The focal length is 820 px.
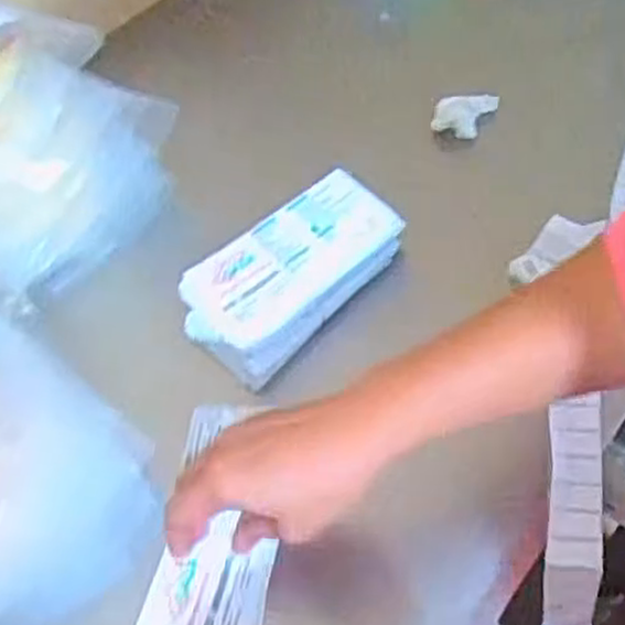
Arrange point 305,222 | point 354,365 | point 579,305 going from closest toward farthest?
point 579,305
point 305,222
point 354,365

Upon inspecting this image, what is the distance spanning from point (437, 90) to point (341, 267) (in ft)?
1.70

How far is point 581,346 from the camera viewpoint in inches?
15.01

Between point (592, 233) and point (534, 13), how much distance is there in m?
0.48

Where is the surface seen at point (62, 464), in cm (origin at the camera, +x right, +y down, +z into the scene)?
(-14.1, 8.5, 53.1)

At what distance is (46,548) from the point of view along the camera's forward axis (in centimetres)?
52.9

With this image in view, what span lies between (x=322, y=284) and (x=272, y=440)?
0.20 meters

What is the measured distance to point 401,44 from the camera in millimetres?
979

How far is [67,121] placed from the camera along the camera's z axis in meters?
0.62

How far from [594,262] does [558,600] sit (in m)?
0.26

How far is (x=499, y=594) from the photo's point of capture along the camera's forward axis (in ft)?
1.71

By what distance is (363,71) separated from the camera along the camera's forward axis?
1.01m

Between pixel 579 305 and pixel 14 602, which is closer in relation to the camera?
pixel 579 305

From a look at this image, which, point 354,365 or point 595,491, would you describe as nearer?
point 595,491

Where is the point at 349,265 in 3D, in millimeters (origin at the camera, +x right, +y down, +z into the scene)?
(30, -37, 618)

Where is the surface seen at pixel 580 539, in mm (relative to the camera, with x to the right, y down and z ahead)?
(177, 148, 535)

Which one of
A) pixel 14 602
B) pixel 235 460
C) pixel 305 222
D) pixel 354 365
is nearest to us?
pixel 235 460

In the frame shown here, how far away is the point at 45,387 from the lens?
0.53 meters

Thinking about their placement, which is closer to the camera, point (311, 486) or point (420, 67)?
point (311, 486)

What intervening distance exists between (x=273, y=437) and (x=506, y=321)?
12.8 centimetres

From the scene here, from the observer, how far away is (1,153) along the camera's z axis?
0.58 meters

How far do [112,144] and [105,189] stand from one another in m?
0.03

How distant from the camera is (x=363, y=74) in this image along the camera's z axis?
1010mm
